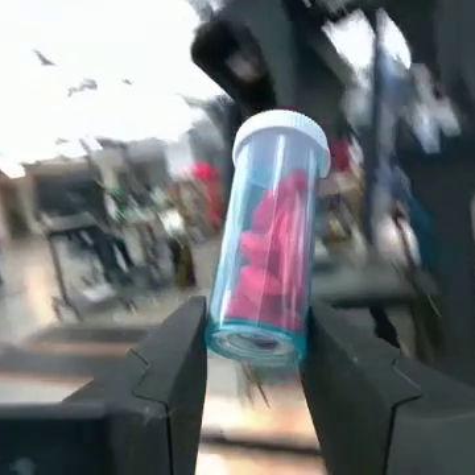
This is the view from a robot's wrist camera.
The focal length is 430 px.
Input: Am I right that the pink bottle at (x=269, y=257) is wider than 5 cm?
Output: nope
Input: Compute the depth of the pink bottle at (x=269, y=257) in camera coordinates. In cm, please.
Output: 9.6
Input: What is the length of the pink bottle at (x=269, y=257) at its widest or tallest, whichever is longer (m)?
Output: 0.063
